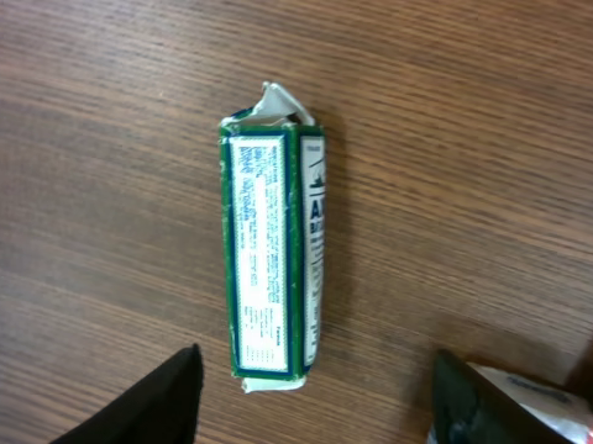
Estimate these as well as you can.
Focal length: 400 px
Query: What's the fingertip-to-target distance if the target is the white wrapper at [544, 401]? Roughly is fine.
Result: About 4 in.
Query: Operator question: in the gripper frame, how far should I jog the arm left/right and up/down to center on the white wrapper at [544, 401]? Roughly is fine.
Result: Right by 3 in and down by 2 in.
